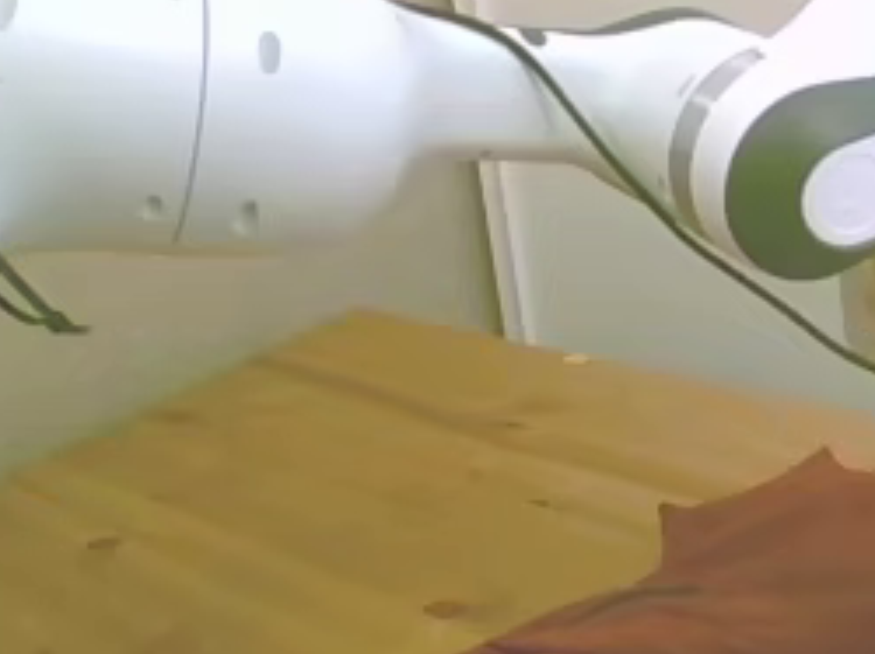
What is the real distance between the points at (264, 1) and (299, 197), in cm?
6.4
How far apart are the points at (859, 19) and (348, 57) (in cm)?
22.8
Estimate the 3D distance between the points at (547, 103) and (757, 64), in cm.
9.9
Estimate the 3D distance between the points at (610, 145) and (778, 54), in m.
0.10
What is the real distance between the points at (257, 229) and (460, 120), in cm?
15.7
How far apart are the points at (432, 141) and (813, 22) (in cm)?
16.7
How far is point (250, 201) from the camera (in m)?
0.44
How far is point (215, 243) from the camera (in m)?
0.45
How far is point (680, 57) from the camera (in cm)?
61.8
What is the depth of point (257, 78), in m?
0.43
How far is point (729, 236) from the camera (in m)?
0.57
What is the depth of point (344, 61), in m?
0.45
